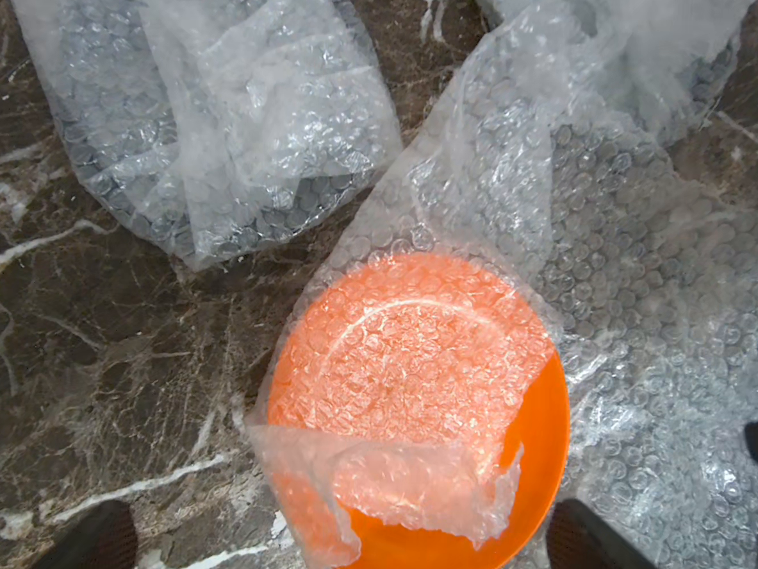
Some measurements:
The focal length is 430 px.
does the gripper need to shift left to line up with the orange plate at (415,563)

Nope

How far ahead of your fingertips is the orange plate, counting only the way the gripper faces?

0.064 meters

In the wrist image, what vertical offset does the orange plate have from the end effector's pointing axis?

Down: 0.116 meters

